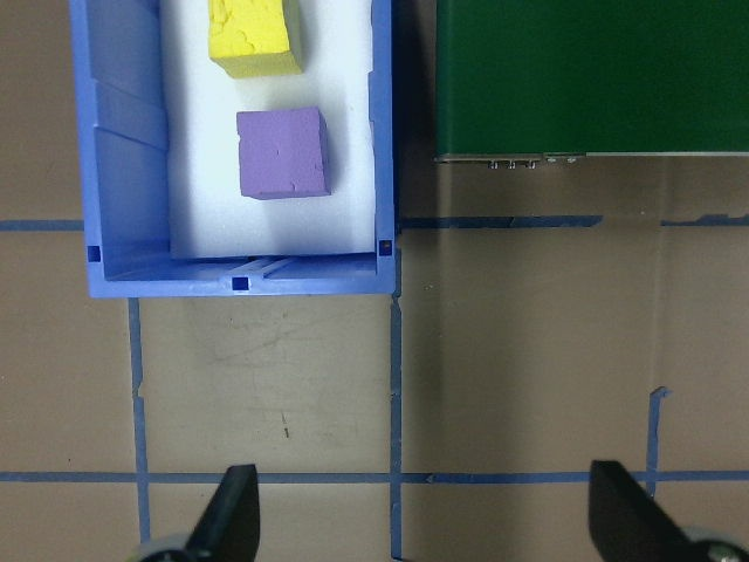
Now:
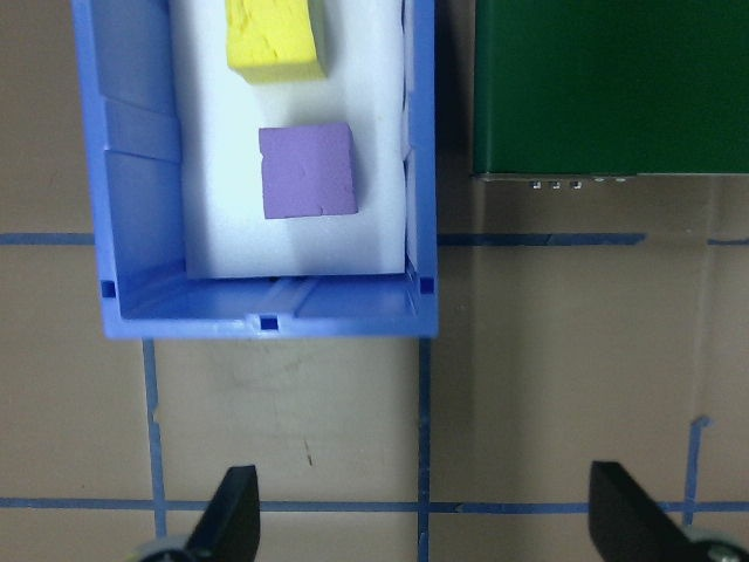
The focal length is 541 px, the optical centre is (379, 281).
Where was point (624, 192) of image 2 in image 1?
[581, 176]
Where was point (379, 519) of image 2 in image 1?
[355, 491]
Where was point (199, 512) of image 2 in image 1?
[182, 485]
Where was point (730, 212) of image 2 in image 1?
[679, 195]
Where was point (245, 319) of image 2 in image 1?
[218, 280]
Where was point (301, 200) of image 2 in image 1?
[276, 180]
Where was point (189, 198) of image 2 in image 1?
[174, 181]
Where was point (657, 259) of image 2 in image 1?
[612, 240]
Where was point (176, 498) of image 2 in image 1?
[158, 470]
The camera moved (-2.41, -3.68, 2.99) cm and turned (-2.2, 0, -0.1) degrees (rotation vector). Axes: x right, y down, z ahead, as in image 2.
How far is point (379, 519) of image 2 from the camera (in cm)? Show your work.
In image 1: (355, 491)
Lens distortion: small
Without the rotation = (355, 491) rotated by (2.2, 0, 0.1) degrees = (355, 467)
Shift in y = 467 − 519 = -52 px
Pixels from centre = 467 − 281 = 186 px
Depth = (focal length × move down − pixels from centre × move ahead) ÷ shift = (541 × (-3.68) − 186 × 2.99) ÷ (-52) = (-1990.88 − 556.14) ÷ (-52) = -2547.02 ÷ (-52) = 49.0 cm
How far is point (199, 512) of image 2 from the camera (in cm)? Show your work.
In image 1: (182, 485)
Lens distortion: small
Without the rotation = (182, 485) rotated by (2.2, 0, 0.1) degrees = (184, 461)
Shift in y = 461 − 512 = -51 px
Pixels from centre = 461 − 281 = 180 px
Depth = (focal length × move down − pixels from centre × move ahead) ÷ shift = (541 × (-3.68) − 180 × 2.99) ÷ (-51) = (-1990.88 − 538.2) ÷ (-51) = -2529.08 ÷ (-51) = 49.6 cm
